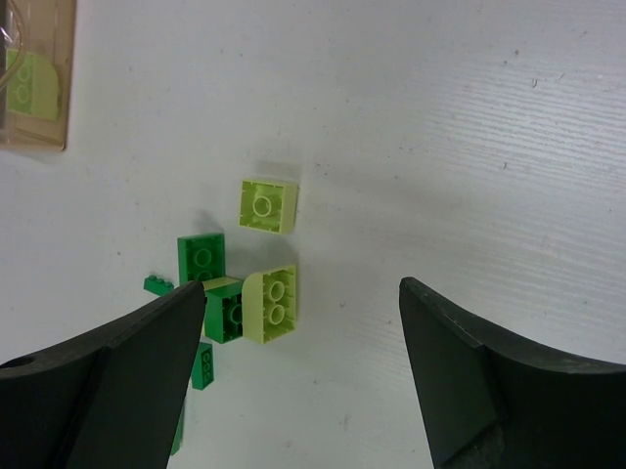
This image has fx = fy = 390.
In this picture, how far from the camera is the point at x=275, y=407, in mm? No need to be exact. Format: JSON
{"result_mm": 290}
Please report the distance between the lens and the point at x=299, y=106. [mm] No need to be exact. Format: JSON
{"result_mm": 246}
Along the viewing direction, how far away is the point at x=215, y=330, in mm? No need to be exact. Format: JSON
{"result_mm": 245}
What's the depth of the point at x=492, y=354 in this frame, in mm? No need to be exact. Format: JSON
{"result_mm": 76}
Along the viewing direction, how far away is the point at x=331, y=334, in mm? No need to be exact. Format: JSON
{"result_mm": 263}
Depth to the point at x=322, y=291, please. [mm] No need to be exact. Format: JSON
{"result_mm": 261}
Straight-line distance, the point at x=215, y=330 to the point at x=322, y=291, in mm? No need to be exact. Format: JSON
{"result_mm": 73}
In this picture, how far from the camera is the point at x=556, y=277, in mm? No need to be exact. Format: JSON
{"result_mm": 210}
